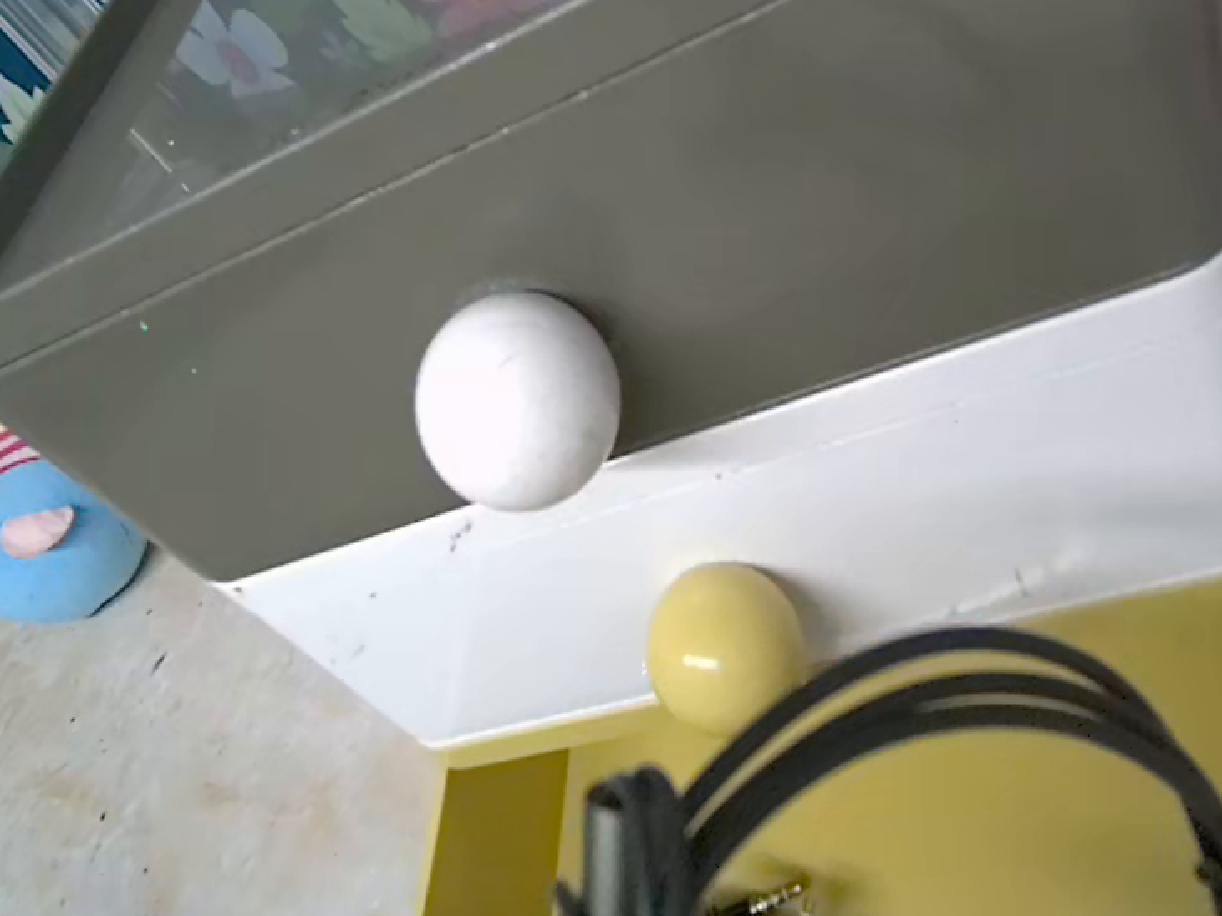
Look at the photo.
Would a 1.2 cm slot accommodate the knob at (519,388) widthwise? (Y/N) N
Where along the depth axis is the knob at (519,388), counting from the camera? 14.8 cm
